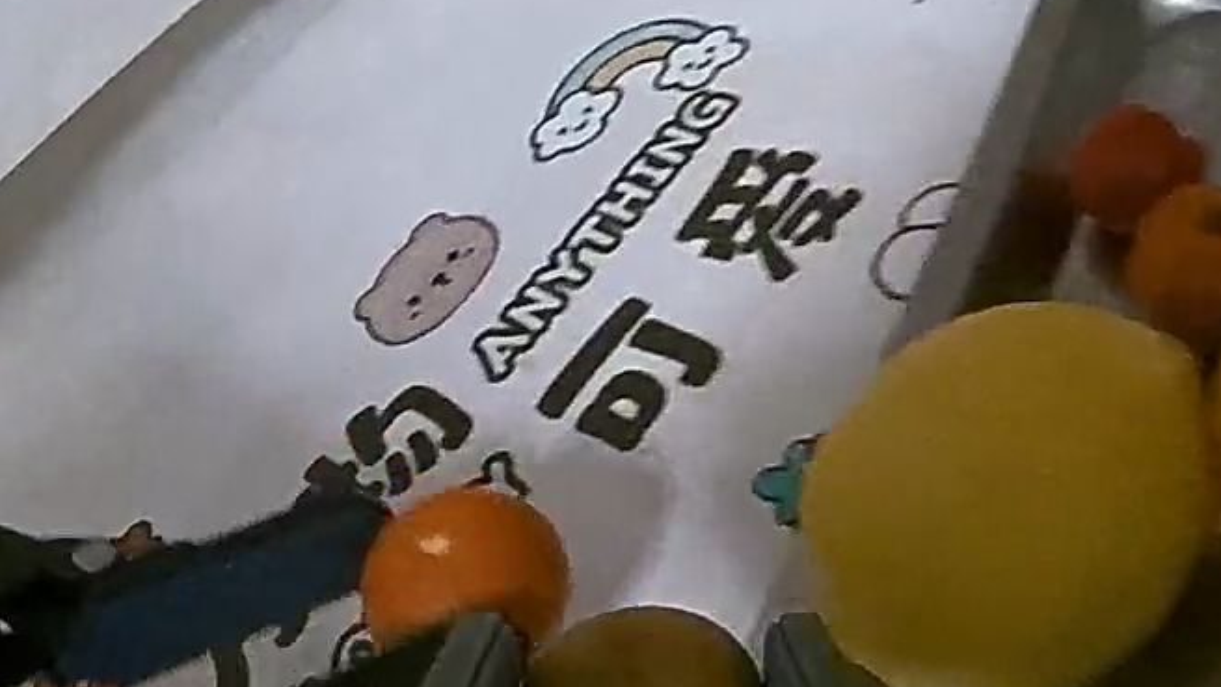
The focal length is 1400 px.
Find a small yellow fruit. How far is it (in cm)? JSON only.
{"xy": [1011, 499], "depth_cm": 17.4}
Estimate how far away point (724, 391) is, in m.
0.269
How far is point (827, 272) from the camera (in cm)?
27.6
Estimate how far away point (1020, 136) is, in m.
0.260
